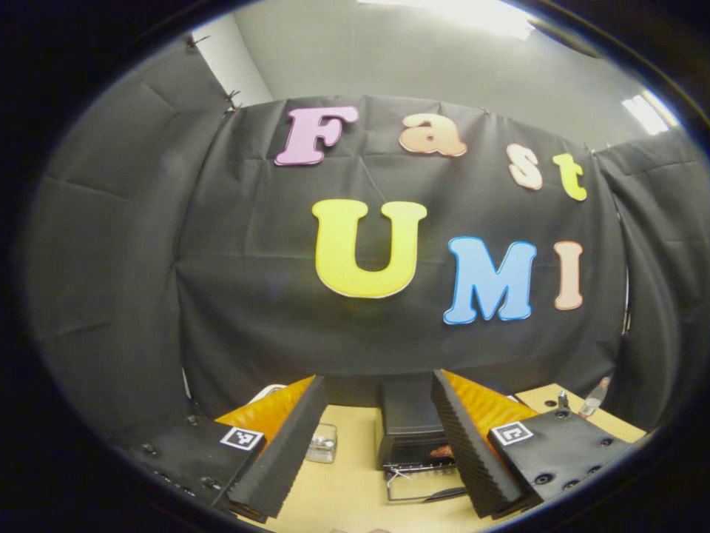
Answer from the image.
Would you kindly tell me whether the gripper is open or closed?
The gripper is open, with a clear gap between its two fingers.

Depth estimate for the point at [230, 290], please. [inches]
27.3

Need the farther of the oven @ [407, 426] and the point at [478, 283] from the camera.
point at [478, 283]

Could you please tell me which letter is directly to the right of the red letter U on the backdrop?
The U is yellow, not red; M is to its right.

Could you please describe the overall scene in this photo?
A fisheye view shows a two-fingered gripper over a light wood-coloured table, with a dark box-shaped appliance and a few small items on it. Behind the table hangs a black cloth backdrop decorated with large letters spelling "Fast UMI". Bright ceiling lights are visible at the top.

